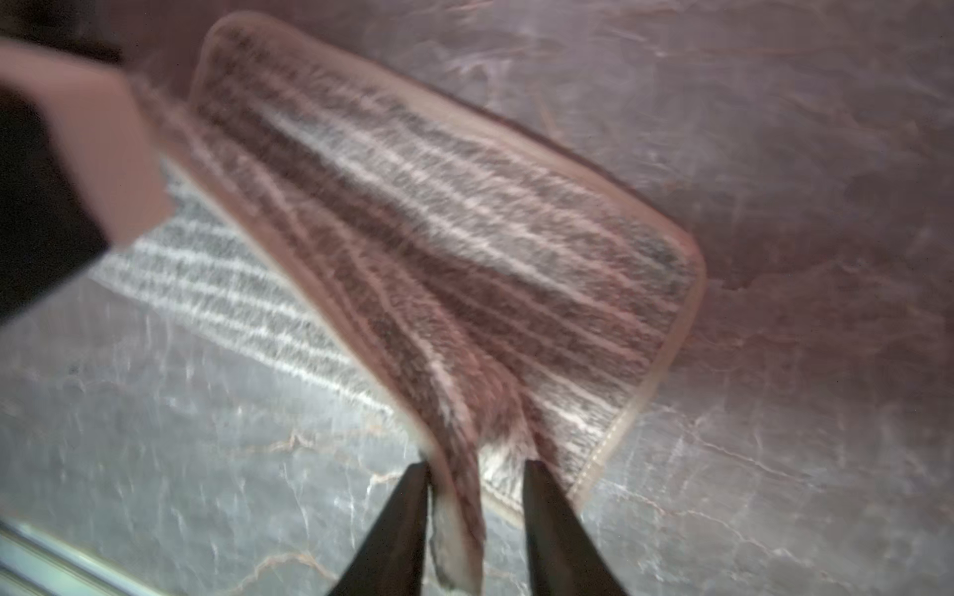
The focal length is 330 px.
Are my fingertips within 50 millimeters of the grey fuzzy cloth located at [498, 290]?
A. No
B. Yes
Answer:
A.
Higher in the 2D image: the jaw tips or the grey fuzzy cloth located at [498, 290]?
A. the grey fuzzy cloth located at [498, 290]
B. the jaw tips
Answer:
A.
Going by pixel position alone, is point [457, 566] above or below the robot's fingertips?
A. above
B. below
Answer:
B.
